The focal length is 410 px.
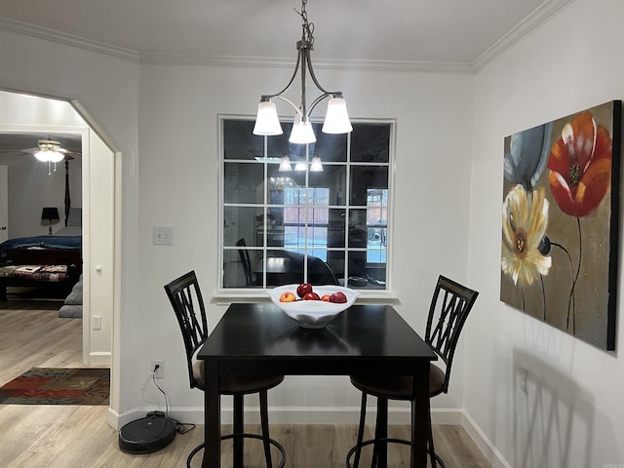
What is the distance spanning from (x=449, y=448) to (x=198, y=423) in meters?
1.63

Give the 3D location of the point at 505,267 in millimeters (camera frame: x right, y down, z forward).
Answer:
(1052, 183, 2207)

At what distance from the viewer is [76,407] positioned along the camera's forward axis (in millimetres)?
2930

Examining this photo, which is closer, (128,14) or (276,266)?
(128,14)

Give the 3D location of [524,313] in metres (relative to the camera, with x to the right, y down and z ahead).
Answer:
(1.08, 0.40, 2.06)

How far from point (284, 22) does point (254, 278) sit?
162 centimetres

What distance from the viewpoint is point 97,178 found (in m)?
3.68

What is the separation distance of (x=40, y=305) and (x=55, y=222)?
2.89m

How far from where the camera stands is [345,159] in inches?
112

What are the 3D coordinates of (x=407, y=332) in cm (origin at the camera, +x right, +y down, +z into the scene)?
(44, 46, 190)

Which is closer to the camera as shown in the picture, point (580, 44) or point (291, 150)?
point (580, 44)

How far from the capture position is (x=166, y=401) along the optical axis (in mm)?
2736

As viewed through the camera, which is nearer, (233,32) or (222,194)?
(233,32)

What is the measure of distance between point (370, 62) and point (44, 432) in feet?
10.4

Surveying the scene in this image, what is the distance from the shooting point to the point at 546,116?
1910 mm

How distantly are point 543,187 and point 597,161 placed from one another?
1.12 ft

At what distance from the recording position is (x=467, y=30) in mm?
2184

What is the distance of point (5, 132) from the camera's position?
355 cm

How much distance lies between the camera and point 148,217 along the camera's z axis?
267 centimetres

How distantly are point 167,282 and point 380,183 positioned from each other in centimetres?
161

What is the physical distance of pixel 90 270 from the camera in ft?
12.2

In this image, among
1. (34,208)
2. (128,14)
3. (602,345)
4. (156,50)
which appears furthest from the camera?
(34,208)

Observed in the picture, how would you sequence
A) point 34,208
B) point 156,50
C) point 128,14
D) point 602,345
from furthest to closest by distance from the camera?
point 34,208
point 156,50
point 128,14
point 602,345
